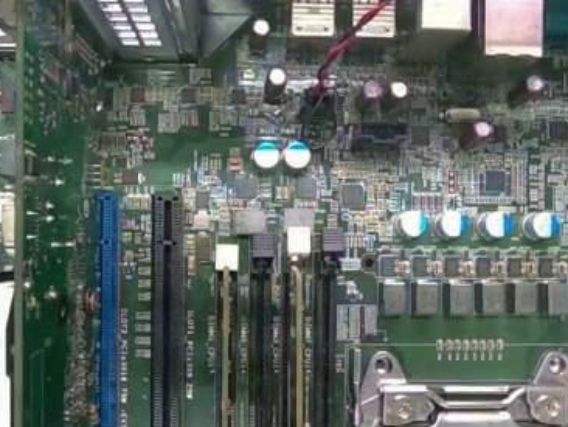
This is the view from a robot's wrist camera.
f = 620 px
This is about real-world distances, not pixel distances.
distance from point (270, 69) to point (225, 205) is roughly 4.6 cm
Point (492, 194) appears at a camera distance of 20.0 cm.
Measured from the camera, point (426, 16) is 17.3 cm away.
From where the picture was taken, point (270, 69) is about 19.7 cm away.
The depth of point (225, 205) is 19.4 cm.
